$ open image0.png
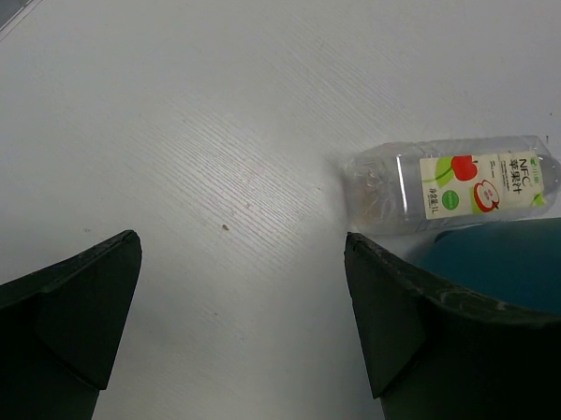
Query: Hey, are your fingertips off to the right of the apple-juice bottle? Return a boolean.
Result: False
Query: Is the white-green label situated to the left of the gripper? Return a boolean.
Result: False
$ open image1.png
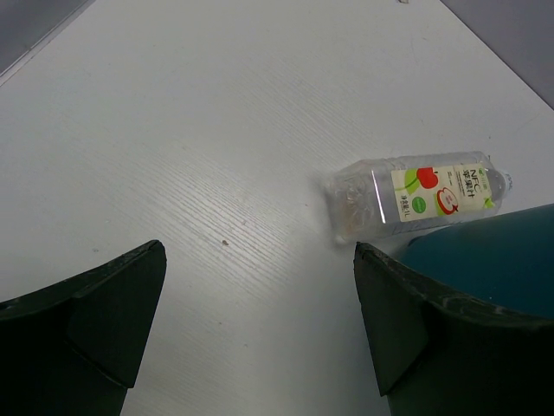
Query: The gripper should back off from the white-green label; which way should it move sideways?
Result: left
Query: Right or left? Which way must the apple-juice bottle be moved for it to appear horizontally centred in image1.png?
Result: left
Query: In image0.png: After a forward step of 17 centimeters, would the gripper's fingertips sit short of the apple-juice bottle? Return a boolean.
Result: False
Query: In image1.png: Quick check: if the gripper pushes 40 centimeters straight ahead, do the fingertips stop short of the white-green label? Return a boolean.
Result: False
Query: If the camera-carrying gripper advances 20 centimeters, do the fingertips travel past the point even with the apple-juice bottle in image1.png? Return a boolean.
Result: True
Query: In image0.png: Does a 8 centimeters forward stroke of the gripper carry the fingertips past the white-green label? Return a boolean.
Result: False
